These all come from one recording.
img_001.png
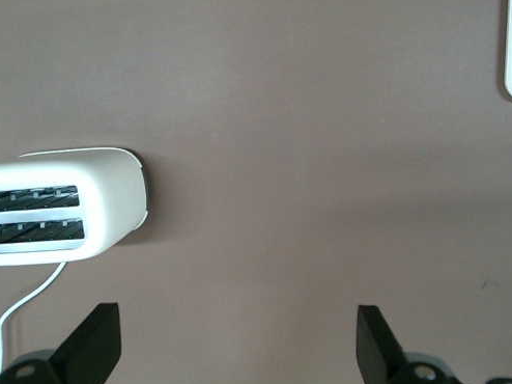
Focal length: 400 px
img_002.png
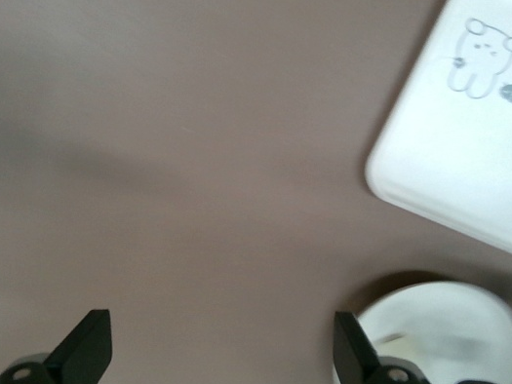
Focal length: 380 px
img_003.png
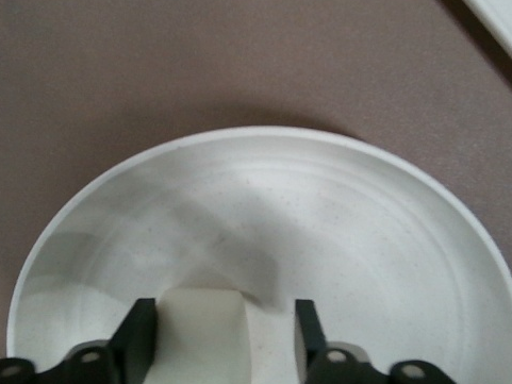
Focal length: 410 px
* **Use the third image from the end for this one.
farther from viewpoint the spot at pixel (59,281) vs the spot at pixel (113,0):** spot at pixel (59,281)
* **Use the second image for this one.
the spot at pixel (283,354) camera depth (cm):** 43
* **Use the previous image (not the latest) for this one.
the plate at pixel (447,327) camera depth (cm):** 42
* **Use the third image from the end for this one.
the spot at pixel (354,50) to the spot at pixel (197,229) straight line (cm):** 37
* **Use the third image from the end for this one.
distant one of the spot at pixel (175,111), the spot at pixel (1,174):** spot at pixel (175,111)
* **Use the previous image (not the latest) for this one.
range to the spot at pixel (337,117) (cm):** 37
